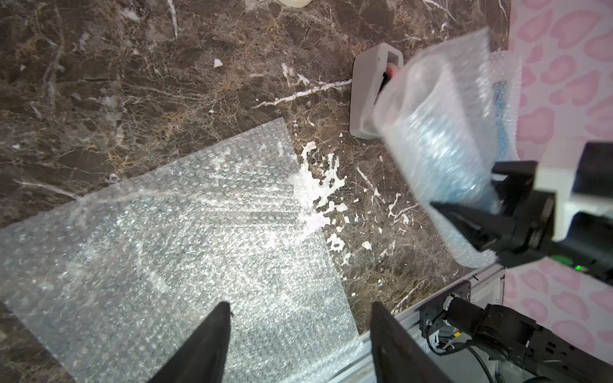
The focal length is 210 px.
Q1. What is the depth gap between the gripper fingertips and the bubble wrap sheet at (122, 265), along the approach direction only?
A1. 10.1 centimetres.

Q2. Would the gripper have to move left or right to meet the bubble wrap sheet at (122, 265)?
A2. Left.

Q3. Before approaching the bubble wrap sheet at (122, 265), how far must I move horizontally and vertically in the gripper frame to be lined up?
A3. Left by 18.0 centimetres / down by 7.3 centimetres.

